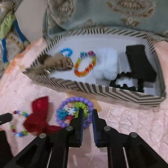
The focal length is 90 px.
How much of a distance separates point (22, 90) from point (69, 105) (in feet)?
0.59

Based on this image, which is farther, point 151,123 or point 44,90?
point 44,90

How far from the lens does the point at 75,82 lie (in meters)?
0.14

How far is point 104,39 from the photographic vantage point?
10.30 inches

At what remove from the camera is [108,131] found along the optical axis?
0.232ft

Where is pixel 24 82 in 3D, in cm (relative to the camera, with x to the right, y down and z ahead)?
(-20.0, -0.8, 24.1)

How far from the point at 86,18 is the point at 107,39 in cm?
15.2

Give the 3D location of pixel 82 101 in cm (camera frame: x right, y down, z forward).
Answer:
(-0.3, 3.0, 14.7)

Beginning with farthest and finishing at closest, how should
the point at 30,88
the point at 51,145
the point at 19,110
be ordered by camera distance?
the point at 30,88, the point at 19,110, the point at 51,145

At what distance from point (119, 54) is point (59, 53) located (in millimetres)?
158

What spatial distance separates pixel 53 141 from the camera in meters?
0.06

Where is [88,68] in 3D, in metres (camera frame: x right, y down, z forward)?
(0.011, -0.035, 0.194)

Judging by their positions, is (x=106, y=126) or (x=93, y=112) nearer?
(x=106, y=126)

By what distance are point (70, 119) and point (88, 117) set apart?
0.100ft

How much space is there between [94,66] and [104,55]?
4.4cm

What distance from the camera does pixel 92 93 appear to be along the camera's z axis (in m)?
0.15

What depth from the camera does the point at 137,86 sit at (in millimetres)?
138

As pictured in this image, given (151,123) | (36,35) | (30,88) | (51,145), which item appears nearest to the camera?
(51,145)

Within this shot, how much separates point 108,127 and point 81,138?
0.03 metres

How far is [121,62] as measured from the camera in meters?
0.18

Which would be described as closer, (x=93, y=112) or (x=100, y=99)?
(x=93, y=112)

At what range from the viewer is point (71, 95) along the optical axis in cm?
16.7

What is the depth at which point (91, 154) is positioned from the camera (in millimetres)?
92
